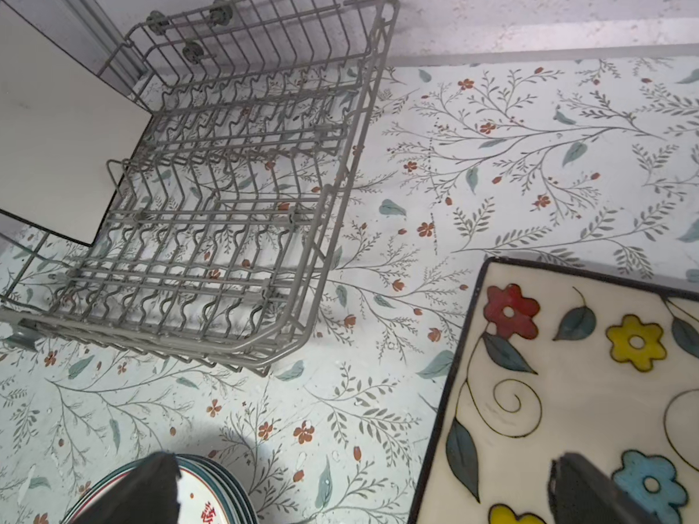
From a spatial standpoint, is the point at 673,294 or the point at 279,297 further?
the point at 279,297

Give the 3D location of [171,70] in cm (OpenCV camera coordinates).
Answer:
(-31.1, -31.6, 69.3)

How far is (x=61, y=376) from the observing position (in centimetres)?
44.1

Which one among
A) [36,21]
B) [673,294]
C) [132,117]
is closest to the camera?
[673,294]

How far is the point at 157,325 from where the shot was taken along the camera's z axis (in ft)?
1.382

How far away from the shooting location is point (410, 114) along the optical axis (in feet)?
1.504

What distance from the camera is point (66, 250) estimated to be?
0.547 metres

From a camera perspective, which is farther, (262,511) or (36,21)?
(36,21)

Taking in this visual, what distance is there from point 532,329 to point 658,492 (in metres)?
0.110

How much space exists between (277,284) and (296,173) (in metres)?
0.147

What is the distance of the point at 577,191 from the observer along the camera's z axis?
1.120ft

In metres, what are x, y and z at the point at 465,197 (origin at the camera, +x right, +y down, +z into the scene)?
(0.115, -0.060, 0.378)

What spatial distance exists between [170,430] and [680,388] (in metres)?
0.397

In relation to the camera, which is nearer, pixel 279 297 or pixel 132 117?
pixel 279 297

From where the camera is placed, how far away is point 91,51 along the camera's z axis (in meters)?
0.730

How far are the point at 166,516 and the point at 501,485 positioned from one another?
0.220m

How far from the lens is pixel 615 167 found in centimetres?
34.0

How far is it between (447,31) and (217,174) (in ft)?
1.149

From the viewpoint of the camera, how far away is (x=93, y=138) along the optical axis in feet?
1.775

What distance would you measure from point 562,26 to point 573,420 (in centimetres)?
42.0

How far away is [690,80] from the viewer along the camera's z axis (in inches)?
14.00

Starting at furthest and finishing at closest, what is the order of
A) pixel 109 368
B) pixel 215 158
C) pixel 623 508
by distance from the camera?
pixel 215 158 → pixel 109 368 → pixel 623 508

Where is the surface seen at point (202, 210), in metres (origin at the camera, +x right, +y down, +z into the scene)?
(-0.182, -0.061, 0.492)
